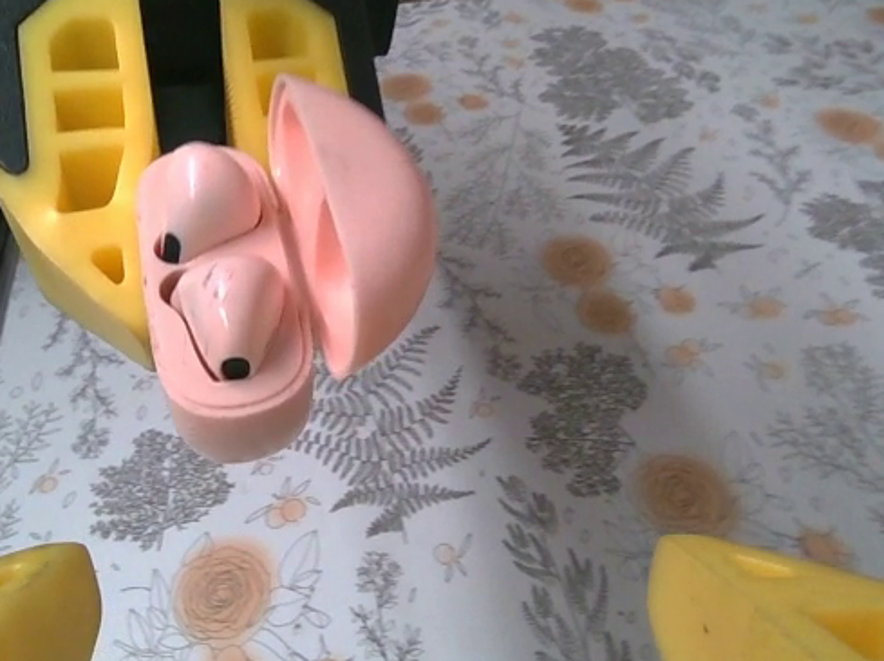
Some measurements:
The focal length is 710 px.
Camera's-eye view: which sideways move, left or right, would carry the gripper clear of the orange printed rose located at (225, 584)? right
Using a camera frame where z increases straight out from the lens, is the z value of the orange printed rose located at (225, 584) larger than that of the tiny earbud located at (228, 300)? yes
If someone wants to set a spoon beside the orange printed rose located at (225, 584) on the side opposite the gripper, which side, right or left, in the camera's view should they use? left
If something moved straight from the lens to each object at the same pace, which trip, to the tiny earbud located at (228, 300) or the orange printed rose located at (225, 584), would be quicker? the tiny earbud
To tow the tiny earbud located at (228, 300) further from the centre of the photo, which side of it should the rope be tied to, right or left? left
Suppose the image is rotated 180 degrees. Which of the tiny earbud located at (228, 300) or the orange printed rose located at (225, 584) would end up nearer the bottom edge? the tiny earbud
